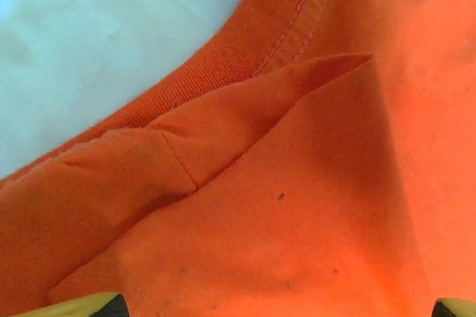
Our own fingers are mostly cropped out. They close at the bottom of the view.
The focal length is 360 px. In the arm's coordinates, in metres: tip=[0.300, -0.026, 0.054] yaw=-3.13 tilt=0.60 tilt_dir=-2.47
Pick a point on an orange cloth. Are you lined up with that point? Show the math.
Orange cloth: at (246, 201)
Going straight down, the gripper lands at: (230, 272)
Gap right in the picture ≈ 0.007 m
Gap up in the picture ≈ 0.024 m
Picture right, in the arm's axes = (cos(yaw), sin(yaw)) = (cos(-3.13), sin(-3.13)) = (-1.000, -0.012)
Picture up, in the arm's axes = (-sin(yaw), cos(yaw)) = (0.012, -1.000)
Move = gap right × picture right + gap up × picture up = 0.007 × (-1.000, -0.012) + 0.024 × (0.012, -1.000) = (-0.007, -0.024) m
New position = tip + move = (0.300, -0.026) + (-0.007, -0.024) = (0.293, -0.050) m
Length of the move = √((-0.007)² + (-0.024)²) = 0.025 m
Lined up (within 0.02 m)? 0.025 ≥ 0.02, so no
